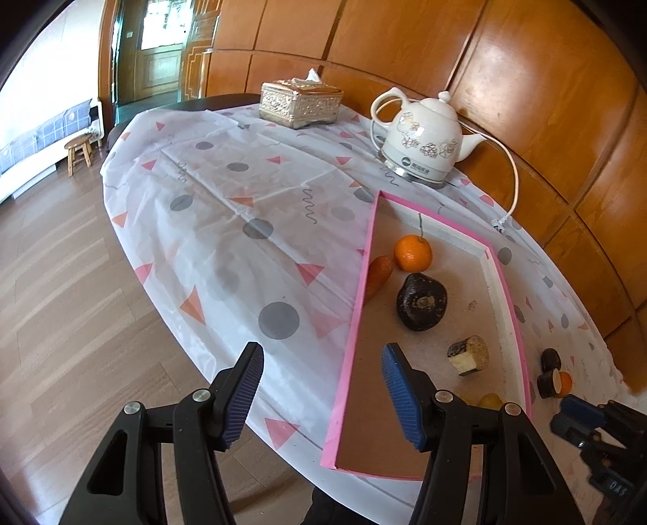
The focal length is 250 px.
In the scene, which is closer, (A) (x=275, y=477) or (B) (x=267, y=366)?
(B) (x=267, y=366)

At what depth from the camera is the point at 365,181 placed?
35.9 cm

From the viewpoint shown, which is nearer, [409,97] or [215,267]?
[215,267]

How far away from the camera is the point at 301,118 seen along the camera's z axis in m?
0.45

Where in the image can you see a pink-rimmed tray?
[356, 323]

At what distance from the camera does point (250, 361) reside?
98mm

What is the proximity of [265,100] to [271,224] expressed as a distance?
0.40m

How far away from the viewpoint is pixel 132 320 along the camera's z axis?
0.63 meters

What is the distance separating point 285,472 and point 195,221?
0.62 meters

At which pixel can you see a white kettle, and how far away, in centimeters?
[421,141], 36.8 centimeters

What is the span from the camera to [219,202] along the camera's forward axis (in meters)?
0.25

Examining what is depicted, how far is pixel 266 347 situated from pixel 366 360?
7.5 cm

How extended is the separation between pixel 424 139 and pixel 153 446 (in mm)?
497

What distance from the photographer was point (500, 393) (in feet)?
0.60

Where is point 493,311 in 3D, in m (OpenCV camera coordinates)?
(0.212, 0.037, 0.254)

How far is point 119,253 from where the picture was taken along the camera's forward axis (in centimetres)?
75.1

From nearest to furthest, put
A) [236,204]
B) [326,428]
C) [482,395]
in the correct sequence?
[326,428]
[482,395]
[236,204]

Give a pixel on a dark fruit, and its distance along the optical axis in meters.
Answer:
(421, 301), 0.197 meters

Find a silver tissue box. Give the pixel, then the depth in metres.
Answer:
[301,103], 0.419 metres

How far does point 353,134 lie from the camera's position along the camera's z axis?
1.650 ft

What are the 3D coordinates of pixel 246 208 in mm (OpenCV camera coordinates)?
(-82, -79, 254)

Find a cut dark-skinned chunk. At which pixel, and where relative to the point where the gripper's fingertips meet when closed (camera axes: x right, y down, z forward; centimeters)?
(469,355), offset (12.5, 2.8, 4.6)
